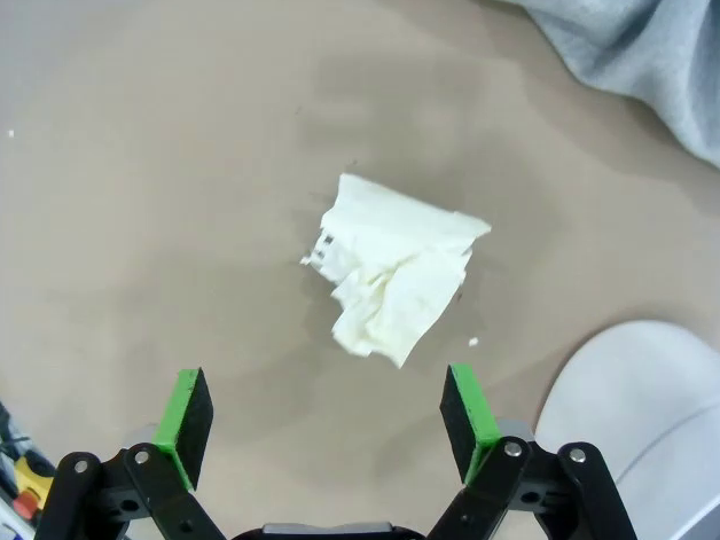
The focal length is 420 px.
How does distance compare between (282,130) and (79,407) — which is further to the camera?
(79,407)

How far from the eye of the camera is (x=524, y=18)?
17.1 centimetres

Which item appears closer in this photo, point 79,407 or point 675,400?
point 675,400

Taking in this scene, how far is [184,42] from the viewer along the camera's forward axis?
0.596ft

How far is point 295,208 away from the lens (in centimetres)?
20.7

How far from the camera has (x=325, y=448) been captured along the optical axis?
0.835ft

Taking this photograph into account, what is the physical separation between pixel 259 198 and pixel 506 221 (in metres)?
0.126

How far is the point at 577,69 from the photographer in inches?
6.88

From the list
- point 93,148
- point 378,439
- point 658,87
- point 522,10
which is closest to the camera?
point 658,87

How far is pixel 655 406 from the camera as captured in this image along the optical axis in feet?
0.500

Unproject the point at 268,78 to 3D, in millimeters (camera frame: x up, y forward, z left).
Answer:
(94, 187, 45)

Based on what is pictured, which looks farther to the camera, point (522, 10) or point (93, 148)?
point (93, 148)

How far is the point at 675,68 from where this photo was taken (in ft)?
0.402

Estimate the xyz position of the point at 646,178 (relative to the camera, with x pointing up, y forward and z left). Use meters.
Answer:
(0.052, 0.191, -0.160)

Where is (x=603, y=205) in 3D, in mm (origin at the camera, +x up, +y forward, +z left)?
(35, 198, -132)

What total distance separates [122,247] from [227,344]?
0.282ft

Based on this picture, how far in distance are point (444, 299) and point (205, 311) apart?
133mm

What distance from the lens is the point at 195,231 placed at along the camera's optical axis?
212 millimetres

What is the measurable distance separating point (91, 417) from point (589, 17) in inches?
15.69

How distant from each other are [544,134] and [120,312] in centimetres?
26.3

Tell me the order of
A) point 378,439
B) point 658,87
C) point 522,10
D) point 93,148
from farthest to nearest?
point 378,439
point 93,148
point 522,10
point 658,87

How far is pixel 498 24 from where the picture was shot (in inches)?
6.81

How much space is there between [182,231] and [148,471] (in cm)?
15.4
